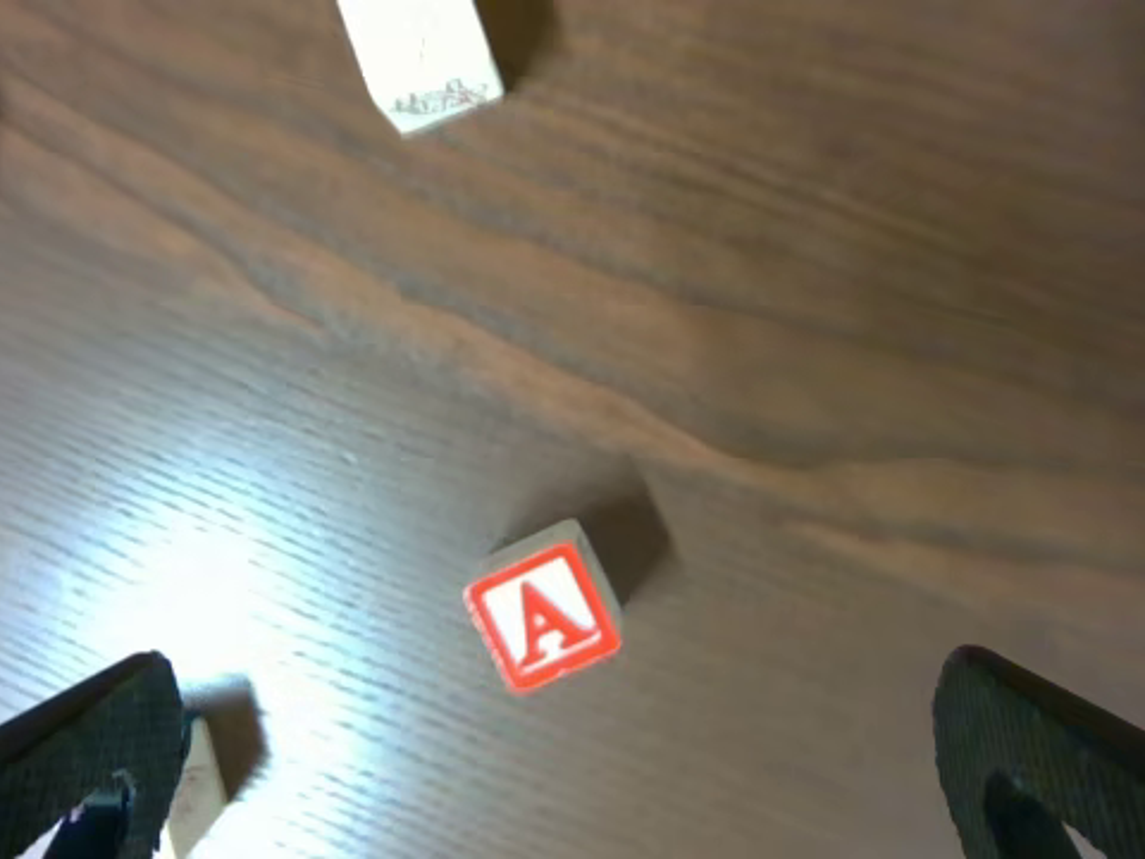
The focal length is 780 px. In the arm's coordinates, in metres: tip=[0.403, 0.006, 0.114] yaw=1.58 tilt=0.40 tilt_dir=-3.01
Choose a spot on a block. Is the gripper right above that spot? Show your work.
Block: at (545, 609)
Going straight down, the gripper lands at: (567, 559)
Gap right in the picture ≈ -0.005 m
Gap up in the picture ≈ -0.012 m
Picture right, in the arm's axes = (cos(yaw), sin(yaw)) = (cos(1.58), sin(1.58)) = (-0.009, 1.000)
Picture up, in the arm's axes = (-sin(yaw), cos(yaw)) = (-1.000, -0.009)
Move = gap right × picture right + gap up × picture up = -0.005 × (-0.009, 1.000) + (-0.012) × (-1.000, -0.009) = (0.012, -0.005) m
New position = tip + move = (0.403, 0.006) + (0.012, -0.005) = (0.415, 0.001) m
Length of the move = √(0.012² + (-0.005)²) = 0.013 m
Lined up (within 0.02 m)? 0.013 < 0.02, so yes
